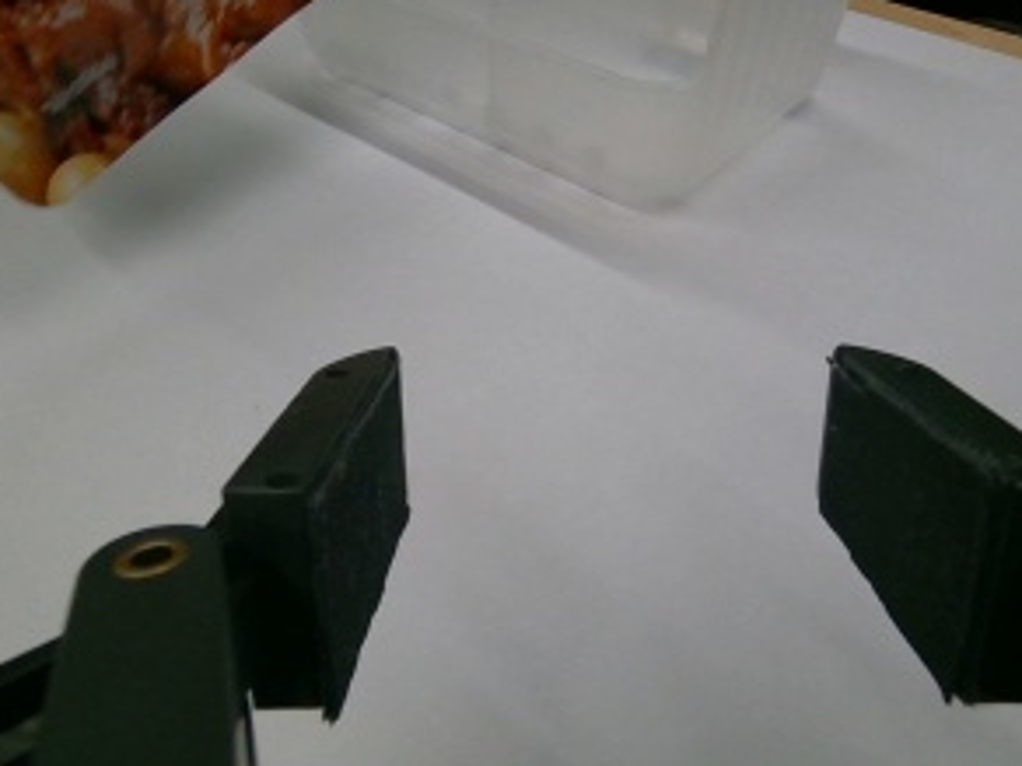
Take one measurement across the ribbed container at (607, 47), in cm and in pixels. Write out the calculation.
Actual span ≈ 22.1 cm
Edges: (327, 64), (824, 64)
Apparent span = 824 - 327 = 497 px
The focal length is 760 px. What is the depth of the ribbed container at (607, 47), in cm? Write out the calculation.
Distance from the camera = focal length · actual span / apparent span = 760 · 22.1 / 497 = 33.8 cm
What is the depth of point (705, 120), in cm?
25.7
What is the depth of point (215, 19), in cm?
24.4
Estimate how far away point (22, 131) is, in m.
0.228
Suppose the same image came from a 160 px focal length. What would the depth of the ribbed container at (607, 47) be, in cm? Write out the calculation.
Distance from the camera = focal length · actual span / apparent span = 160 · 22.1 / 497 = 7.1 cm
